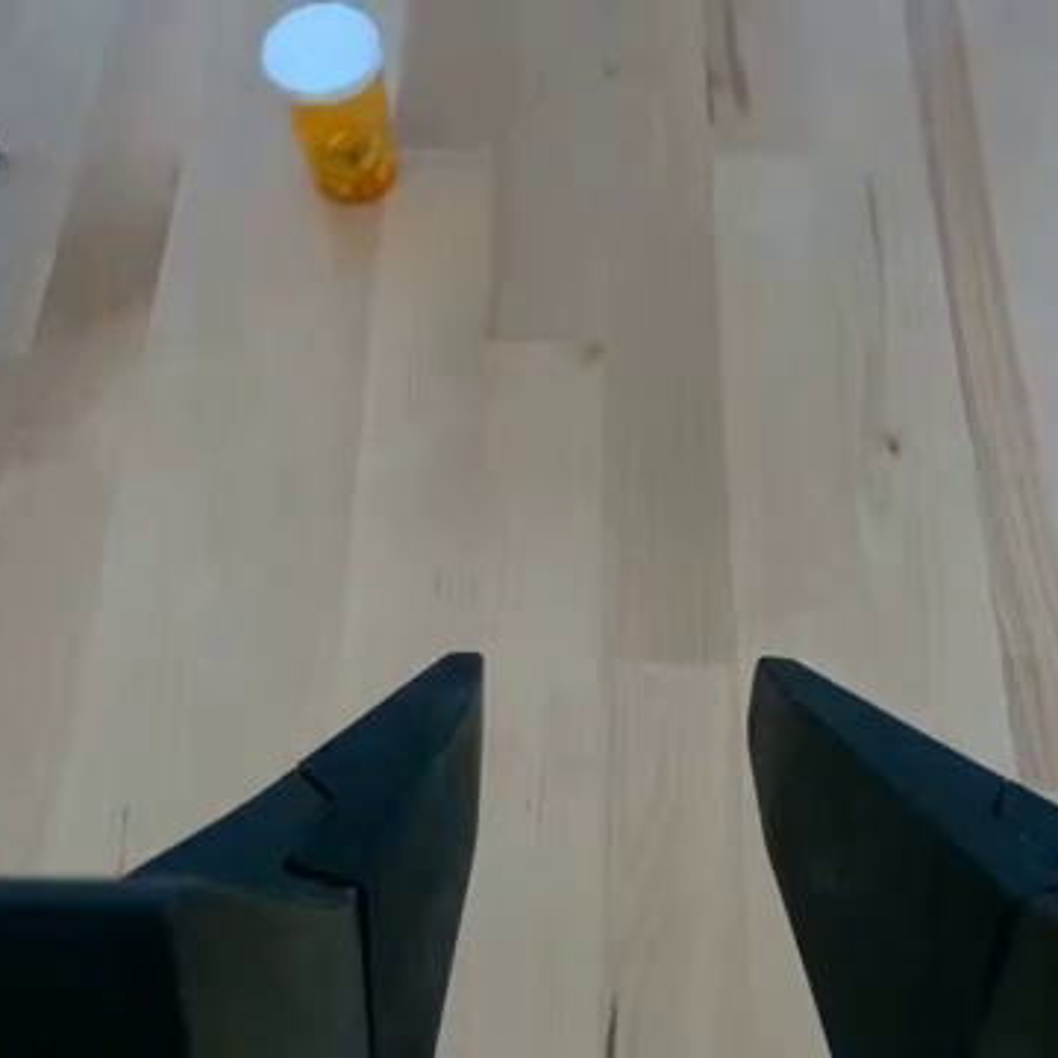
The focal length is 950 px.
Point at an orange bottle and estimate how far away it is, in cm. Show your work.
Location: (321, 54)
Edge pixels: (295, 117), (384, 87)
Apparent size = sqrt((384 - 295)^2 + (117 - 87)^2) = 94 px
Actual size: about 3.6 cm
Depth = focal length * actual size / apparent size = 950 * 3.6 / 94 = 36.4 cm
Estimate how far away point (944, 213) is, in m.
0.406
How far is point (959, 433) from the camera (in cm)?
36.8
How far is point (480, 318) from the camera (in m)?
0.391
